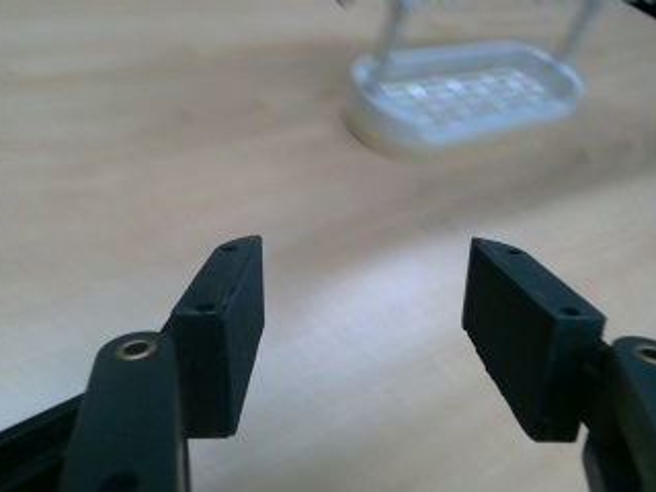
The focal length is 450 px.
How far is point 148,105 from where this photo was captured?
0.228 meters

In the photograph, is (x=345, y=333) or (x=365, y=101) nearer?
(x=345, y=333)

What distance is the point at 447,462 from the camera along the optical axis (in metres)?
0.151

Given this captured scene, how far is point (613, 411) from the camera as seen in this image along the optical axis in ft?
0.203

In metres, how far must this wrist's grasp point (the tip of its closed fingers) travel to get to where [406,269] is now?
0.086

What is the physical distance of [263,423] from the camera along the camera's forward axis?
0.143 metres

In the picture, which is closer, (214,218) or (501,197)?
(214,218)

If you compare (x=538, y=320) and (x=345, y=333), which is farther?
(x=345, y=333)

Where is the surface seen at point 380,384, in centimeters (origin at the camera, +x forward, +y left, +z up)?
(15.9, -1.9, -5.0)

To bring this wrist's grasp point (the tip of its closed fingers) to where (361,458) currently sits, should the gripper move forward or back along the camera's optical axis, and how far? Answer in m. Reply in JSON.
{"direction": "forward", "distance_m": 0.032}

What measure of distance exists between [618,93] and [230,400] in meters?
0.415

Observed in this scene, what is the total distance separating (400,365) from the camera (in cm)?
16.6

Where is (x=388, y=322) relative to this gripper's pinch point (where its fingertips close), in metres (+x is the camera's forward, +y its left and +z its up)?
(0.063, -0.016, -0.023)

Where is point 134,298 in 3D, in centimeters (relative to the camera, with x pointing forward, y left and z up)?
(16.0, 7.0, -1.9)

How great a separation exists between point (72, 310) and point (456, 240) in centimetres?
16.6

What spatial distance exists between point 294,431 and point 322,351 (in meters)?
0.030

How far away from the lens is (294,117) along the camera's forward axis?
0.248 m

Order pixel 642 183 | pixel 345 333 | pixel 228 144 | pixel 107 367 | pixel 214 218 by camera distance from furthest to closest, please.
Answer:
pixel 642 183 > pixel 228 144 > pixel 214 218 > pixel 345 333 > pixel 107 367

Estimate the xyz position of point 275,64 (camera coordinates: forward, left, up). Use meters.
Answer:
(0.280, 0.033, 0.114)

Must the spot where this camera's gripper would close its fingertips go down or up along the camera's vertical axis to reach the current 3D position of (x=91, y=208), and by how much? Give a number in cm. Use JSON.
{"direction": "up", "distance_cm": 2.3}

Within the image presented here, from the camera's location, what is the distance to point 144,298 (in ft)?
0.527

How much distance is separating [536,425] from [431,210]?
0.161 m

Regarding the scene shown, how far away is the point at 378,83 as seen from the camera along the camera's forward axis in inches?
10.33

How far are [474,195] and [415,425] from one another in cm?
13.3

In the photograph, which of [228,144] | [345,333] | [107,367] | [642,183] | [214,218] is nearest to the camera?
[107,367]

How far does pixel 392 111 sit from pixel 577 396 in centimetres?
20.0

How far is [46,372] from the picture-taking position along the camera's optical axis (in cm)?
14.0
